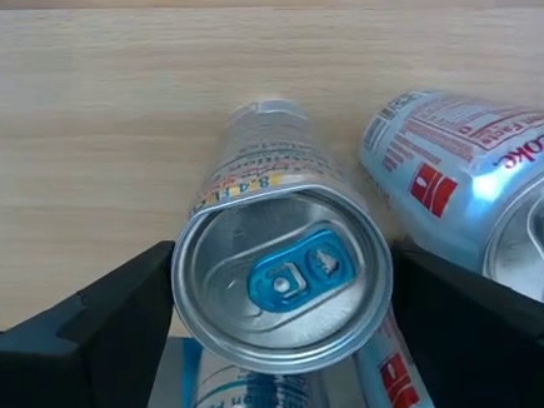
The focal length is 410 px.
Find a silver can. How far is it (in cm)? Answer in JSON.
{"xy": [283, 269], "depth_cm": 9.6}
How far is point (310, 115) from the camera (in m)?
0.219
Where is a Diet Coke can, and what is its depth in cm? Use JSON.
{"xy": [392, 383], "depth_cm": 15.3}
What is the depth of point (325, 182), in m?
0.094
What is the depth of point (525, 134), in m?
0.108
